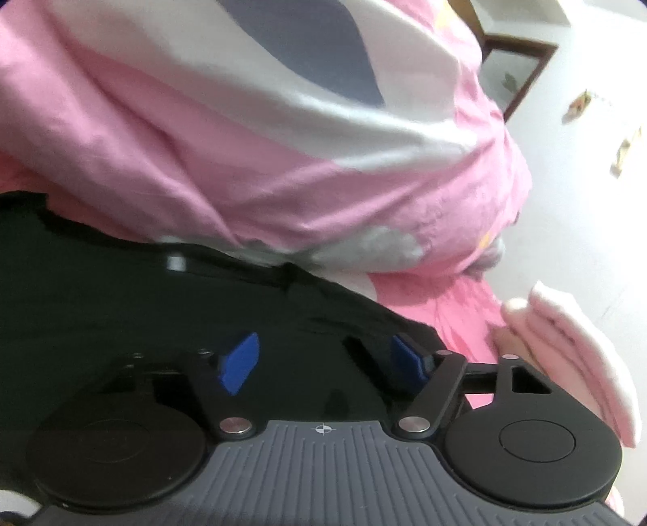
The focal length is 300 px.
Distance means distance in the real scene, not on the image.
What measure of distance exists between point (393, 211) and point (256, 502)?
0.197 meters

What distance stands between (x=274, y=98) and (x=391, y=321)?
0.656 ft

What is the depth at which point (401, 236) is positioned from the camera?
226 mm

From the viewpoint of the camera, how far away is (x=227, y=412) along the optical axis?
0.066 m

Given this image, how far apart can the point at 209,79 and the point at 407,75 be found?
0.117 meters

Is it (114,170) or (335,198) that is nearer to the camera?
(114,170)

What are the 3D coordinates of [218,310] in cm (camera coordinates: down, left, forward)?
(2.7, 6.3, 17.5)

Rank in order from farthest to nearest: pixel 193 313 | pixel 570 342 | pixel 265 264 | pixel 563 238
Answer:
pixel 563 238, pixel 570 342, pixel 265 264, pixel 193 313

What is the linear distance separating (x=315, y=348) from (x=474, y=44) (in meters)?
0.287

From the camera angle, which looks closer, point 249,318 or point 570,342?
point 249,318

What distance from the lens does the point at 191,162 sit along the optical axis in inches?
5.98

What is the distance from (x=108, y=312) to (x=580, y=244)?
4.776 feet

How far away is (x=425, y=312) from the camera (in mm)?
344

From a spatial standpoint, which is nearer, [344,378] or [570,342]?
[344,378]

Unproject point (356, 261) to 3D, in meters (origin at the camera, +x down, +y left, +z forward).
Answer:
(-0.003, -0.025, 0.235)

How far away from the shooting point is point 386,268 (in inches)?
10.03

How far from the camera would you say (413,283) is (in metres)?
0.390

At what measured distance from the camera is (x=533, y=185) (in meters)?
1.151

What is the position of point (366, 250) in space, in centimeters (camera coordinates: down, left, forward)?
(-1.1, -3.1, 22.6)

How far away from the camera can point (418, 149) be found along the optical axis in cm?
18.0

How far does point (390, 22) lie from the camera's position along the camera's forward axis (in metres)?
0.126

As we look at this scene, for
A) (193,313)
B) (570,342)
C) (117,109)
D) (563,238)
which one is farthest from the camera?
(563,238)

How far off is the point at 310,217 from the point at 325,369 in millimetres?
96
